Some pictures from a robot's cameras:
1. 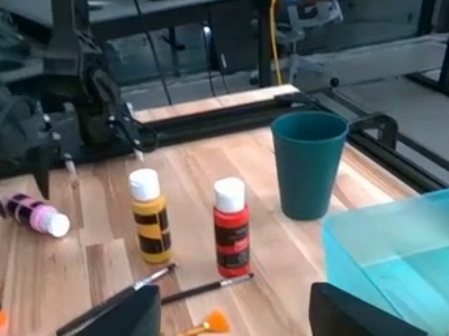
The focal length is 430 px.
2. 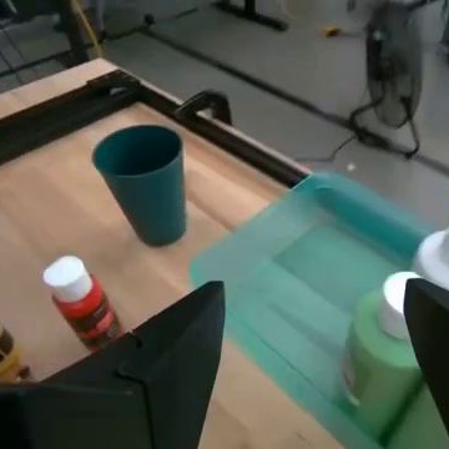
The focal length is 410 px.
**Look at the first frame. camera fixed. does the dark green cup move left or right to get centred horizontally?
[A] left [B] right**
[A] left

